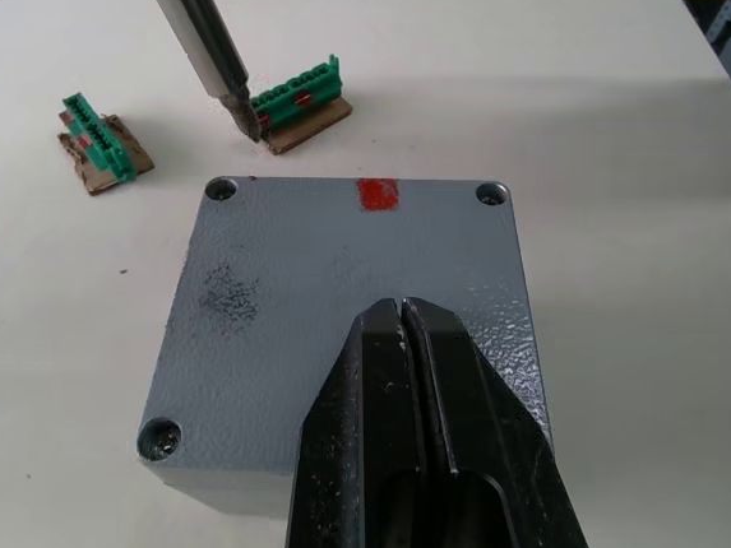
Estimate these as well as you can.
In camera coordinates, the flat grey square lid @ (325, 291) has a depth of 11.1cm.
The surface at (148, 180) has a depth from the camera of 20.6cm.
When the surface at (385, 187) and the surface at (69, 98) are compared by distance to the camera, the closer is the surface at (385, 187).
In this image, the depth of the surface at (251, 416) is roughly 9.5cm.
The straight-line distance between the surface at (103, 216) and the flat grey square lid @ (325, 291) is 12.9cm.
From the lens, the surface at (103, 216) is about 19.5cm away.
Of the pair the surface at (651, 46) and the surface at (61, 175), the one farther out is the surface at (651, 46).
